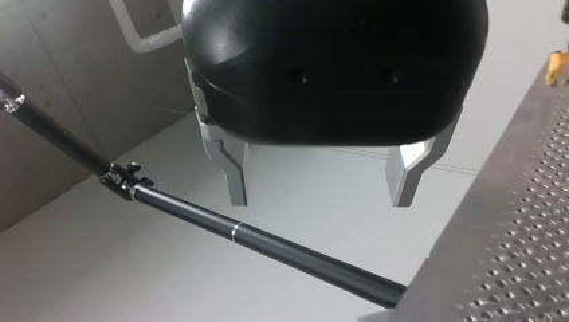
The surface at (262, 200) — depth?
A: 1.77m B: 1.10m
A
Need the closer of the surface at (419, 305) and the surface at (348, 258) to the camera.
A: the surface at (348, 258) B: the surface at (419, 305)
B
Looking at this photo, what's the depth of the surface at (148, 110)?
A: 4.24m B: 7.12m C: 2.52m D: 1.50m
C
